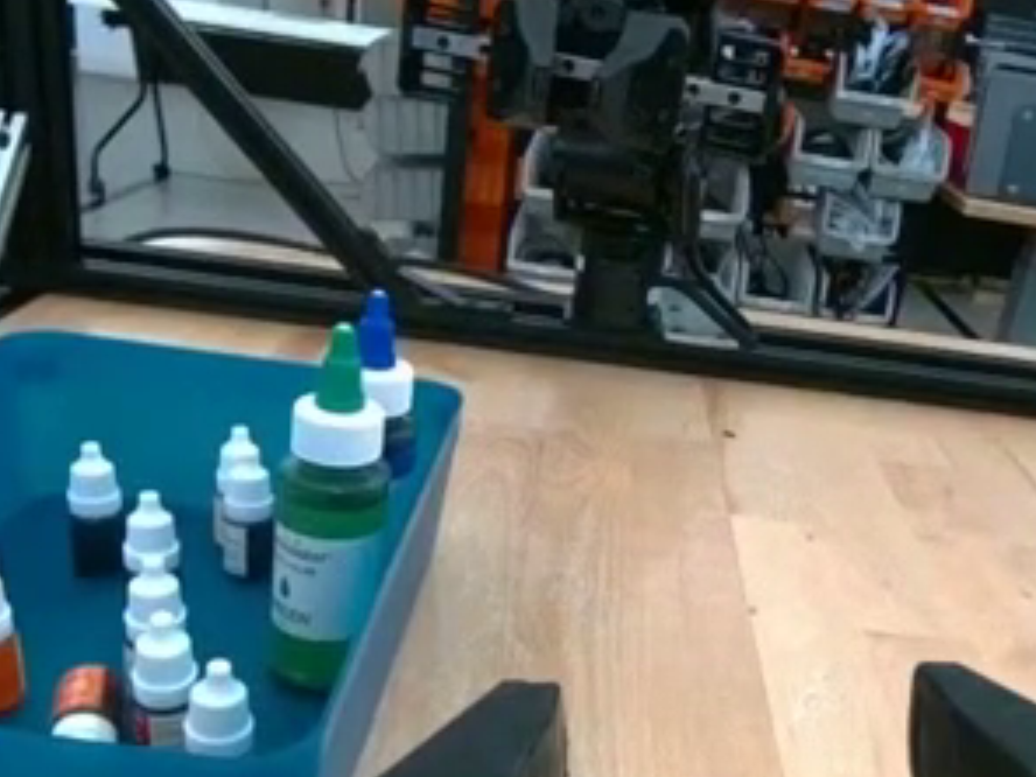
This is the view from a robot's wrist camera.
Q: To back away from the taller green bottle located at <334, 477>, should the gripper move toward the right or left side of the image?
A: Right.
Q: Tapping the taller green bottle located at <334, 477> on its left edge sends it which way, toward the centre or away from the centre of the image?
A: Toward the centre.
